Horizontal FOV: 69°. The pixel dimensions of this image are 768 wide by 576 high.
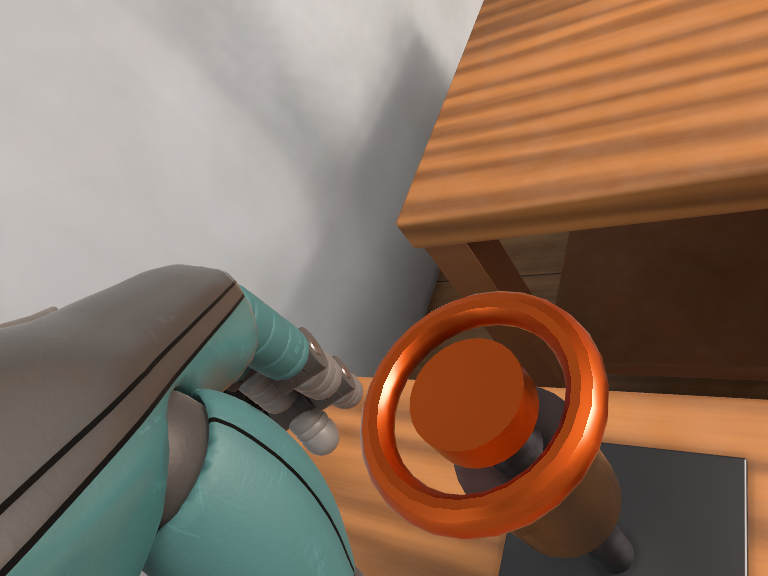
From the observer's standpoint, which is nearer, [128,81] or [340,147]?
[128,81]

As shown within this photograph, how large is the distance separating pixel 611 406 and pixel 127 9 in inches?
38.66

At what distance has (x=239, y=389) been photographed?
0.19m

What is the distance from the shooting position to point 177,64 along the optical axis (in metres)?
1.02

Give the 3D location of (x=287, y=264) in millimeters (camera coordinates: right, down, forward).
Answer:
(-211, -52, 1218)

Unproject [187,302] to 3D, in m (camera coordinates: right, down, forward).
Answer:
(-0.038, 0.003, 0.107)

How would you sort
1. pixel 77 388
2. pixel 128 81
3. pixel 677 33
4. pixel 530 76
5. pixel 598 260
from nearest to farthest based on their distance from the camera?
pixel 77 388
pixel 677 33
pixel 530 76
pixel 128 81
pixel 598 260

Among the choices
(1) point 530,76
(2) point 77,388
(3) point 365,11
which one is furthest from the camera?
(3) point 365,11

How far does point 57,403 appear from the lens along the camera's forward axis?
65 millimetres

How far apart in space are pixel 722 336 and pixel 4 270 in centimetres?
109.7

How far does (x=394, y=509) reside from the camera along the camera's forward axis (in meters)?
0.22

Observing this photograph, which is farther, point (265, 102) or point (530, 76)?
point (265, 102)

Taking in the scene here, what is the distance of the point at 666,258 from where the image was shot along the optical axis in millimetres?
1042

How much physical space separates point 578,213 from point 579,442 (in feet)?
1.59

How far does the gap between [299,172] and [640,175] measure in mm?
832

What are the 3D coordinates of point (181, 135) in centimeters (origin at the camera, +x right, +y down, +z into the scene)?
(-37.3, -28.1, 102.2)

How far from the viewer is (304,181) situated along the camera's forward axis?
1274mm

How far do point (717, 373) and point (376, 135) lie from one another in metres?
0.99

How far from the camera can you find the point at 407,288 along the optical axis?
158.6 centimetres

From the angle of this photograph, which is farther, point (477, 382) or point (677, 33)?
point (677, 33)

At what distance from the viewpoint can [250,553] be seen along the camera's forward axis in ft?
0.28

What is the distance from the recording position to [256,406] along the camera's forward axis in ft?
0.67

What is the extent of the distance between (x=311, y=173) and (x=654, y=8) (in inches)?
30.40
